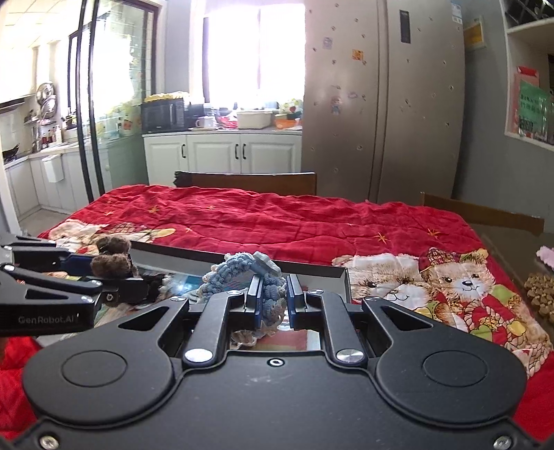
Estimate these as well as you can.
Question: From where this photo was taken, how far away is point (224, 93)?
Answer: about 210.7 cm

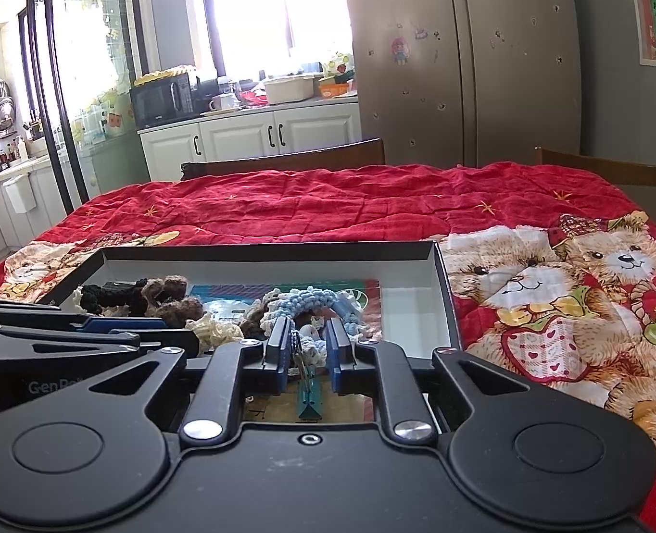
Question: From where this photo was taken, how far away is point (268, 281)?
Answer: about 28.6 cm

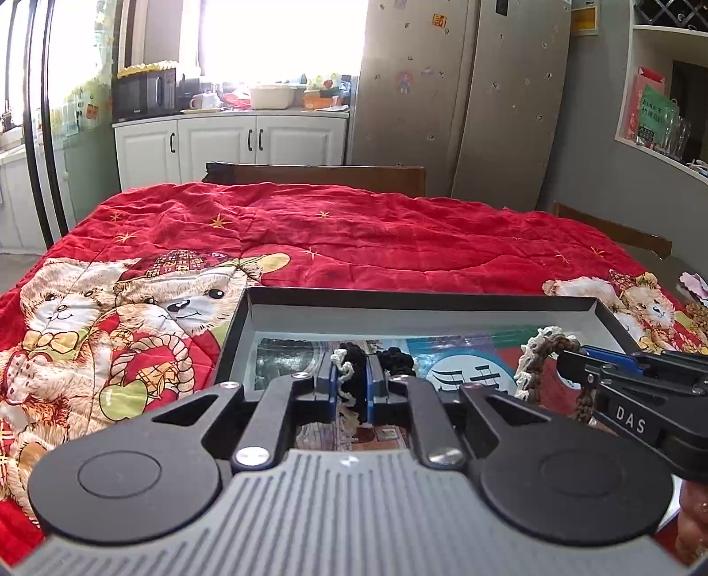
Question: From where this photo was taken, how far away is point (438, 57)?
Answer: about 102.7 cm

